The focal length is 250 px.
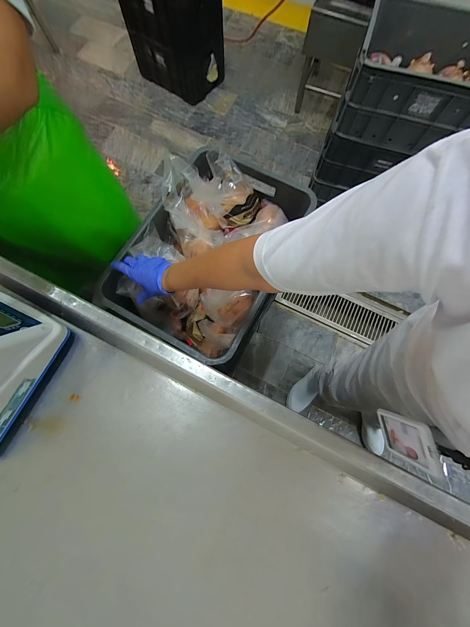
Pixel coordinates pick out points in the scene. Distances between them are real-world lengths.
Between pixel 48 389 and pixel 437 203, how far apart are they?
22.76 inches

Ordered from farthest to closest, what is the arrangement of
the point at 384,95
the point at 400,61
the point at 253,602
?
the point at 400,61 > the point at 384,95 > the point at 253,602

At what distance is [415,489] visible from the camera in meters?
0.400

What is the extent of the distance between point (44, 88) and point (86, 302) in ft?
1.299

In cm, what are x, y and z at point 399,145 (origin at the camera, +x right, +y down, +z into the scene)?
(61.6, -62.9, 95.2)

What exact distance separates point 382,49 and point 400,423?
4.165ft

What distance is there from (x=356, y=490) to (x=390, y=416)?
144mm

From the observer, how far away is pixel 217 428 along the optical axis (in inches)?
17.46

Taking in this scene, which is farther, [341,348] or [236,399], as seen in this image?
[341,348]

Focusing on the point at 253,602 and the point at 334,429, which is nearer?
the point at 253,602

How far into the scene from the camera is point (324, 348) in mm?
1258

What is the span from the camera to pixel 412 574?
402 mm

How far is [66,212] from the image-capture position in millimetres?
550

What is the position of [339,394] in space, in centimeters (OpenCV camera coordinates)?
(29.9, 23.2, 72.4)

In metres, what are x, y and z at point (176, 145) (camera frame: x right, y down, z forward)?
(-0.381, -1.102, 1.661)

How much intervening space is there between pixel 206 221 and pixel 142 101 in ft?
5.664

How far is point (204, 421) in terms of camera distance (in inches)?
17.49

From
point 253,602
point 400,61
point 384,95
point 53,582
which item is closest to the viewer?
point 253,602

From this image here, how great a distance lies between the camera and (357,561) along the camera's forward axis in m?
0.400

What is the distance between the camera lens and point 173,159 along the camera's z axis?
1.988 ft

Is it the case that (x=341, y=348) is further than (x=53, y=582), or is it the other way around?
(x=341, y=348)

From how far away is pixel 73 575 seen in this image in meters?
0.472

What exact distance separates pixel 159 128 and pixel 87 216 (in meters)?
1.535
